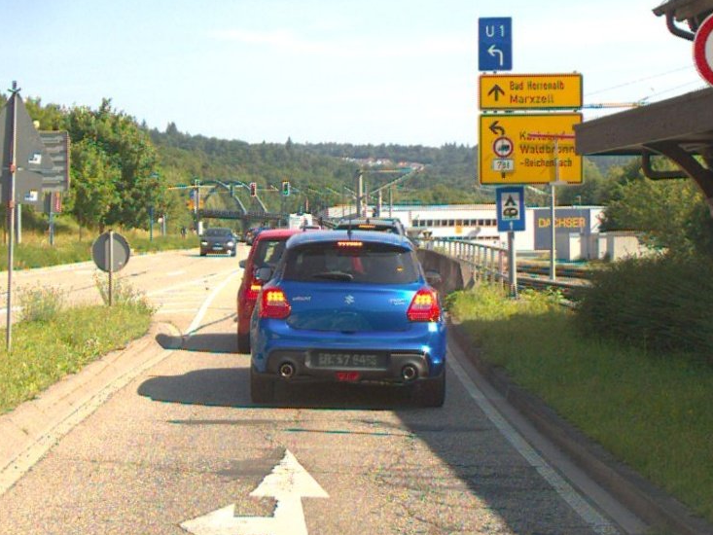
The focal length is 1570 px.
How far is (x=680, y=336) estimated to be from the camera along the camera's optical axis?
17046 millimetres

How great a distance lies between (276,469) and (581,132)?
1390 cm

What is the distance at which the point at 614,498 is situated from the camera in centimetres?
899

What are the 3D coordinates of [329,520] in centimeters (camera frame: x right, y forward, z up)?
(-15, 816, -125)

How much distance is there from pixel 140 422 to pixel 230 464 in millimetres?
2080

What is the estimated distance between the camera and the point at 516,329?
1938 centimetres

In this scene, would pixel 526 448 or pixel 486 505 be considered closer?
pixel 486 505

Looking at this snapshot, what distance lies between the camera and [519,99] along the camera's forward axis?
27491mm

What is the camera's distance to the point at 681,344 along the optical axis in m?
16.3

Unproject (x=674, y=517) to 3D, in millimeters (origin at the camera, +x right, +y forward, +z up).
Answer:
(1608, 8154, -1212)

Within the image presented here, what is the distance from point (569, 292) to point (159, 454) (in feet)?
38.5

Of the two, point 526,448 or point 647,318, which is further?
point 647,318

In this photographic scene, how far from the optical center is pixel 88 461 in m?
9.91

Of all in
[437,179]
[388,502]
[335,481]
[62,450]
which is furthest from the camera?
[437,179]

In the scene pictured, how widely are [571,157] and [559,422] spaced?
631 inches

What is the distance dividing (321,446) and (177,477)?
1584 millimetres

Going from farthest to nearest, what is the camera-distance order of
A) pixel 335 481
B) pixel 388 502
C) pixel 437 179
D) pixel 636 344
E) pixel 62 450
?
1. pixel 437 179
2. pixel 636 344
3. pixel 62 450
4. pixel 335 481
5. pixel 388 502

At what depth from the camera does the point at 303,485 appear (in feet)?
30.2

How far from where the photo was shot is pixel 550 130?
2747cm

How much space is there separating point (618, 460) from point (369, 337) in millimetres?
4026

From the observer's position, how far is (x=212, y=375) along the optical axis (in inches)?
611

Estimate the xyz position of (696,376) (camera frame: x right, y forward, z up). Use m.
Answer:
(2.97, 14.02, -0.91)

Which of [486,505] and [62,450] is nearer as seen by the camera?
[486,505]
